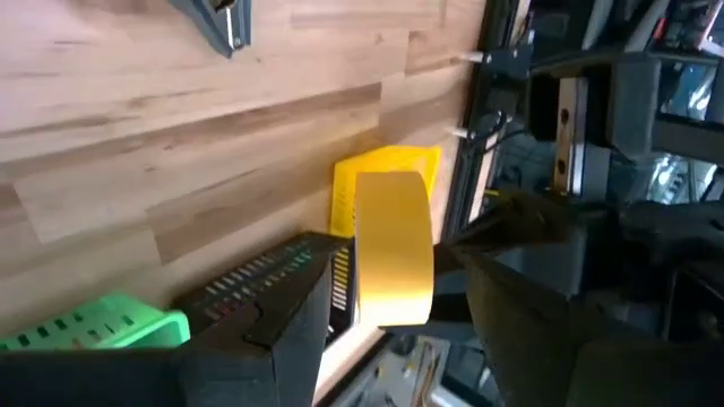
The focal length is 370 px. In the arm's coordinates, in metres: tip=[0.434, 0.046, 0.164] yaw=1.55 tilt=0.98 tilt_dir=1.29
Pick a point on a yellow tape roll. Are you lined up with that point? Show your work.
Yellow tape roll: at (393, 225)
Spot straight below the gripper: (352, 244)
Offset right in the picture ~ 0.013 m
Offset up in the picture ~ 0.002 m
Picture right, in the arm's axes = (cos(yaw), sin(yaw)) = (cos(1.55), sin(1.55)) = (0.021, 1.000)
Picture up, in the arm's axes = (-sin(yaw), cos(yaw)) = (-1.000, 0.021)
Move = offset right * picture right + offset up * picture up = 0.013 * (0.021, 1.000) + 0.002 * (-1.000, 0.021) = (-0.002, 0.013) m
New position = tip + move = (0.434, 0.046) + (-0.002, 0.013) = (0.432, 0.059) m
Length of the move = sqrt((-0.002)**2 + 0.013**2) = 0.013 m
Lined up (within 0.02 m)? 0.013 < 0.02, so yes
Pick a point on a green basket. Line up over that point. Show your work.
Green basket: at (111, 322)
Spot straight below the gripper: (352, 244)
Offset right in the picture ~ -0.047 m
Offset up in the picture ~ -0.078 m
Picture right, in the arm's axes = (cos(yaw), sin(yaw)) = (cos(1.55), sin(1.55)) = (0.021, 1.000)
Picture up, in the arm's axes = (-sin(yaw), cos(yaw)) = (-1.000, 0.021)
Move = offset right * picture right + offset up * picture up = -0.047 * (0.021, 1.000) + (-0.078) * (-1.000, 0.021) = (0.077, -0.049) m
New position = tip + move = (0.434, 0.046) + (0.077, -0.049) = (0.511, -0.003) m
Length of the move = sqrt(0.077**2 + (-0.049)**2) = 0.091 m
Lined up before moving (within 0.02 m)? 0.091 >= 0.02, so no
